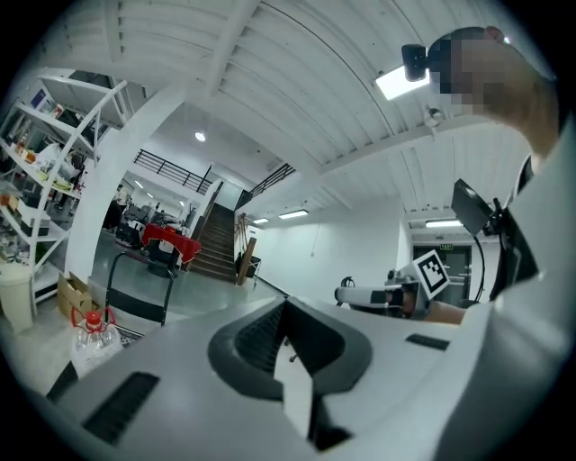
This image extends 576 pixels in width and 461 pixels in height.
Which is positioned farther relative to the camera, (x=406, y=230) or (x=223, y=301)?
(x=406, y=230)

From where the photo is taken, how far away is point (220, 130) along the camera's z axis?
5136mm

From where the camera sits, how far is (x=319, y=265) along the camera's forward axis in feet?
10.046

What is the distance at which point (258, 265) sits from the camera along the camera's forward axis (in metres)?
3.898

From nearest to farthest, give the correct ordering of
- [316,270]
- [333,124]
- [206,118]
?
[333,124] < [316,270] < [206,118]

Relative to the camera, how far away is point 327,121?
1.370 metres

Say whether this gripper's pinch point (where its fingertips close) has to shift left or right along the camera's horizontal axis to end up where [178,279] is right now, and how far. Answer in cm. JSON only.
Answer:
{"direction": "left", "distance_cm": 188.9}

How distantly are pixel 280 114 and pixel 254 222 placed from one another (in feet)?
15.430

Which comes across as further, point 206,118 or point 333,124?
point 206,118

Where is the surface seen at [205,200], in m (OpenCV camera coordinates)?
(-1.963, -0.738, 3.030)

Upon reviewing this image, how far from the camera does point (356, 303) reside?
185 millimetres

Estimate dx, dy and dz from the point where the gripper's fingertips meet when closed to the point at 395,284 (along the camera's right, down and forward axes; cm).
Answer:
(19.7, 4.7, 9.2)

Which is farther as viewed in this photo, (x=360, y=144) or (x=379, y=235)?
(x=379, y=235)

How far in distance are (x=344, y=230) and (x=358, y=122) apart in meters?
2.102

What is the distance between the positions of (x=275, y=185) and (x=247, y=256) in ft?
6.660

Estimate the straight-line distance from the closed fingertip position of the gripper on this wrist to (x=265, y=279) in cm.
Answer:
483.4

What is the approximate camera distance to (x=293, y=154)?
6.220ft

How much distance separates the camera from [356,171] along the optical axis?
6.577 feet

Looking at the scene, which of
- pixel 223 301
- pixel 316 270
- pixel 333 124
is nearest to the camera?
pixel 333 124

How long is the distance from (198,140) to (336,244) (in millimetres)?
7834

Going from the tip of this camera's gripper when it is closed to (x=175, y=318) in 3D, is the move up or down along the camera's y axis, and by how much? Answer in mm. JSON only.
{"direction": "down", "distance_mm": 859}

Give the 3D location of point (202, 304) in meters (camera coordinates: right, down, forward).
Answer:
(-1.110, 0.999, 1.511)

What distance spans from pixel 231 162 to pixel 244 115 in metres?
5.883

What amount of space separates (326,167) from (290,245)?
270.5 cm

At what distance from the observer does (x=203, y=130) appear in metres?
5.061

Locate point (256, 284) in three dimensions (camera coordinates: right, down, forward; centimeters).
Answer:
(-84.4, 156.1, 371.9)

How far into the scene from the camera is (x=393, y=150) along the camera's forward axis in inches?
47.64
